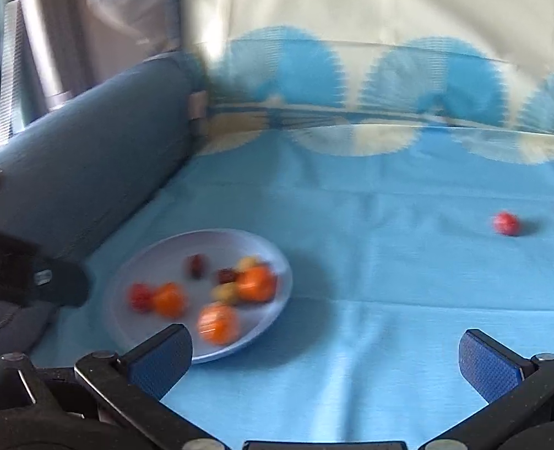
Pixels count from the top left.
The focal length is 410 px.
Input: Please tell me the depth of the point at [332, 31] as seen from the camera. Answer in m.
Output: 0.684 m
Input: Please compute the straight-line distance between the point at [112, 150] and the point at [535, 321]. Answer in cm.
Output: 59.2 cm
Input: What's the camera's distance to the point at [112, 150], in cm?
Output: 57.5 cm
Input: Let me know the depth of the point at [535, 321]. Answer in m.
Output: 0.351 m
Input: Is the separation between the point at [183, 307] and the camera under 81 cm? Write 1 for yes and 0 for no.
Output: 1
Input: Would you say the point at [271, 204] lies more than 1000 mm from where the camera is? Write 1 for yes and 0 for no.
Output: 0
